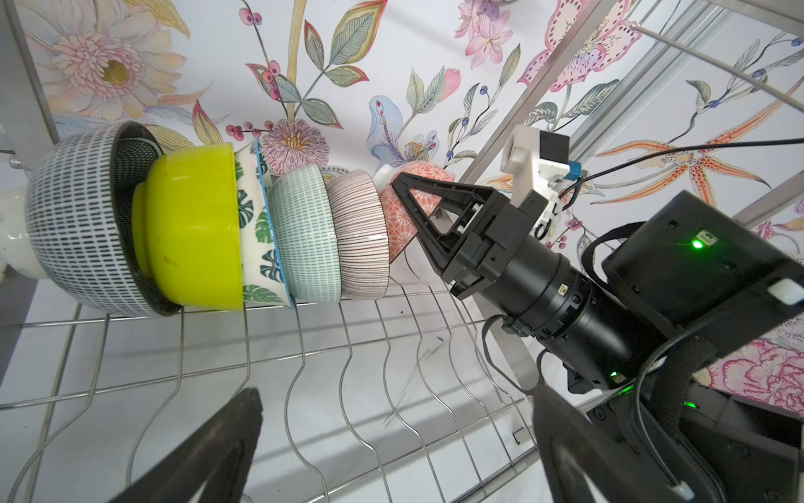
Question: Gripper needs to go left or right to reach the speckled bowl seen at x=74, y=227?
Answer: Left

Question: If the end effector wanted to touch the coral-patterned bowl seen at x=405, y=219, how should it shift along each of its own axes?
Answer: Right 0.8 centimetres, up 0.2 centimetres and forward 15.5 centimetres

Question: To point my fingers straight at the speckled bowl seen at x=74, y=227, up or down in my image?
Answer: Up

Question: Depth of the speckled bowl seen at x=74, y=227 from the viewer?
Answer: Roughly 12.9 centimetres

